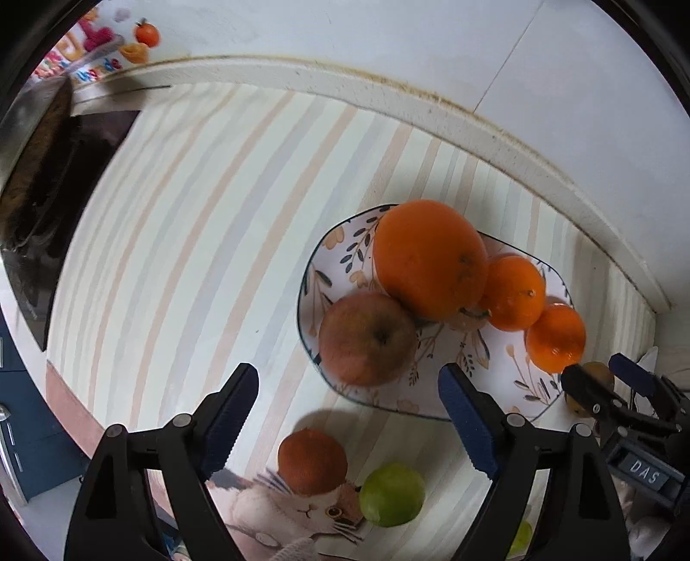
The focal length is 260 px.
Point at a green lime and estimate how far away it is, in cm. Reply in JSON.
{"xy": [393, 494], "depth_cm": 15.3}
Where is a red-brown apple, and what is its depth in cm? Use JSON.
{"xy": [367, 339], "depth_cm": 14.4}
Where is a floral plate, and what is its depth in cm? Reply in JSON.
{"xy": [496, 371], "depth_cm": 20.6}
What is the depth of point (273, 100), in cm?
23.9
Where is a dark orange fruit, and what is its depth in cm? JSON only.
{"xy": [313, 462], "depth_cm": 15.3}
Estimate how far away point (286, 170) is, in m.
0.228
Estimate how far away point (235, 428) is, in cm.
8.4
